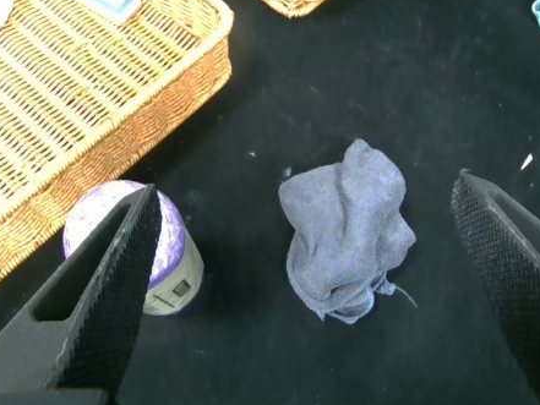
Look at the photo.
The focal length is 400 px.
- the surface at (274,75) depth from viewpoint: 38 cm
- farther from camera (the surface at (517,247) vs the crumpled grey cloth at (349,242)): the crumpled grey cloth at (349,242)
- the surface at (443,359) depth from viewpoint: 30 cm
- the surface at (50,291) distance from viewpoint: 8 cm
